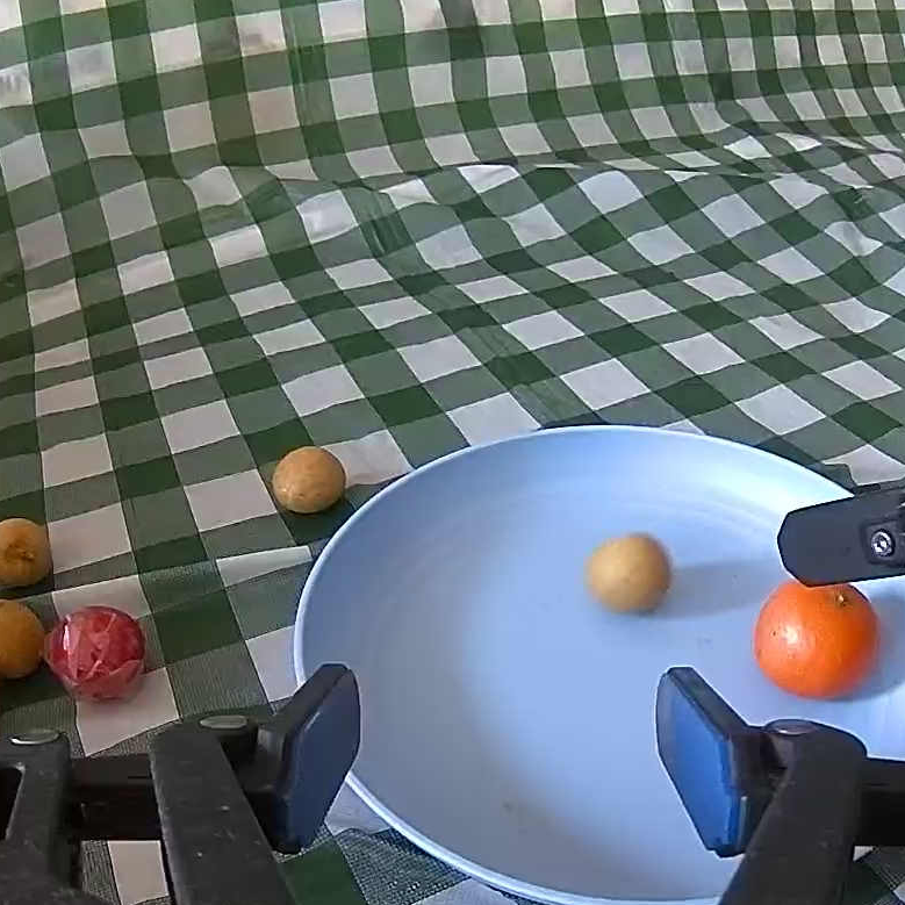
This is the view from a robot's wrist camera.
Hey, can you tell me if the small tan fruit at (x=627, y=574) is wider than 70 mm?
A: No
B: Yes
A
Could you work out how the light blue plate at (x=489, y=747) must move to reach the small tan fruit at (x=627, y=574), in terms of the camera's left/right, up/down and forward/back?
A: 43 mm right, 44 mm up, 39 mm forward
B: 43 mm right, 44 mm down, 39 mm forward
C: 43 mm left, 44 mm up, 39 mm forward
D: 43 mm left, 44 mm down, 39 mm forward
A
